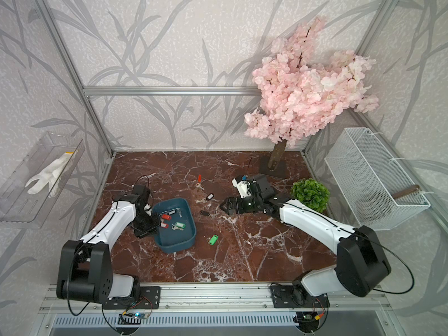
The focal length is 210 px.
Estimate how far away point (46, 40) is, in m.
0.763
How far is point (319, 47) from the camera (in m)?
0.846
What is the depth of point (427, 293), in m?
0.621
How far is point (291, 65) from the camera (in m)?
0.821
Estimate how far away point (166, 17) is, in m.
0.765
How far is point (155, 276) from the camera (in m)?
0.801
